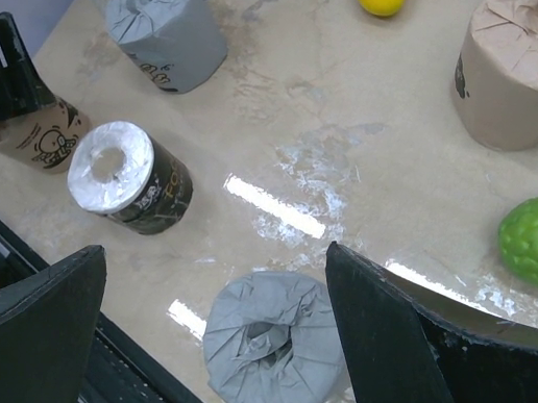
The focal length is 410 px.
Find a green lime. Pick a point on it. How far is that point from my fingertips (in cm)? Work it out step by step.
Where the fingertips would meet: at (214, 252), depth ≈ 14.9 cm
Green lime: at (520, 228), depth ≈ 30.4 cm
Ahead = object depth - fingertip depth = 30.4 - 14.9 = 15.5 cm
Right of the fingertips ≈ 22.9 cm
Down from the fingertips ≈ 0.1 cm
Straight-line distance = √(ahead² + right² + down²) = √(15.5² + 22.9² + 0.1²) = 27.7 cm
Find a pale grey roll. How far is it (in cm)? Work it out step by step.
Position in the image: (160, 20)
Edge pixels: (128, 55), (208, 7)
Apparent span = √((208 - 128)² + (55 - 7)²) = 93 px
Actual span ≈ 10.8 cm
Depth = focal length × actual span / apparent span = 410 × 10.8 / 93 = 47.6 cm
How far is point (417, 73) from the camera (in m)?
0.429
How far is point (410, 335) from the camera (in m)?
0.081
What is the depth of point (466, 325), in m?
0.072
